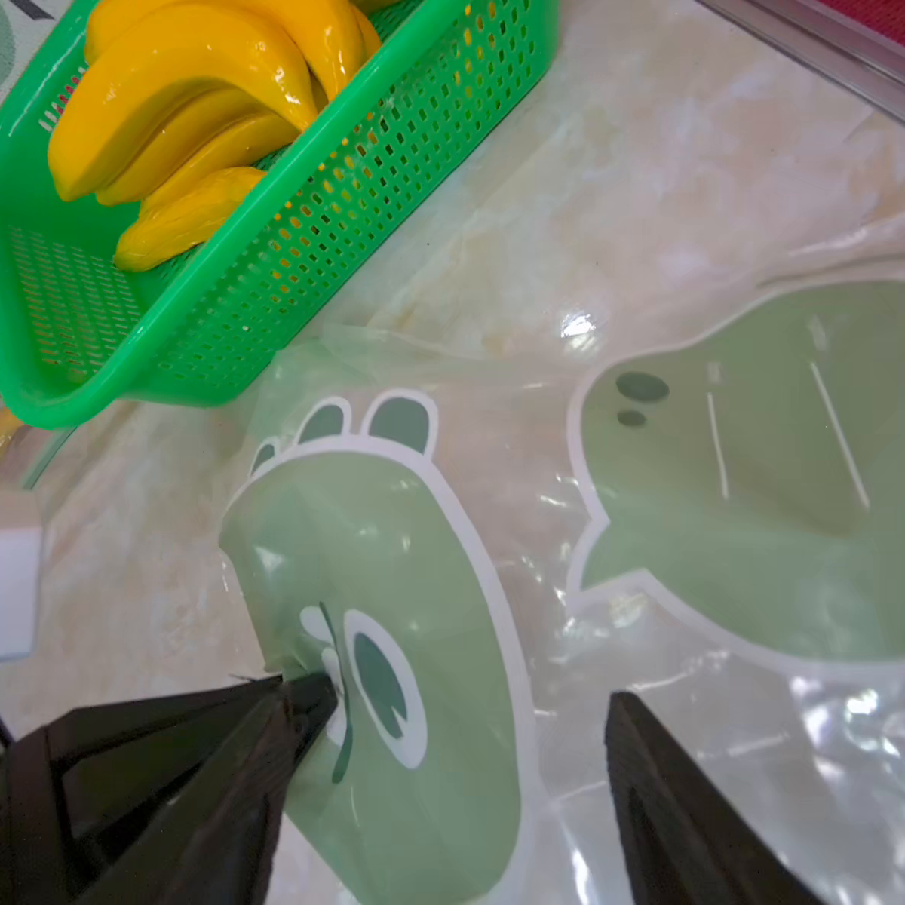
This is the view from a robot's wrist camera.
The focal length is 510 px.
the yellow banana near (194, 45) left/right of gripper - left
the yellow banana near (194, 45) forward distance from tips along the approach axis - 26 cm
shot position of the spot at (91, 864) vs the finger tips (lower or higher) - lower
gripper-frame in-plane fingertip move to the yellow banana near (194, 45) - 13 cm left, then 14 cm up
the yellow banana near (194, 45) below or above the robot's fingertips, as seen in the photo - above
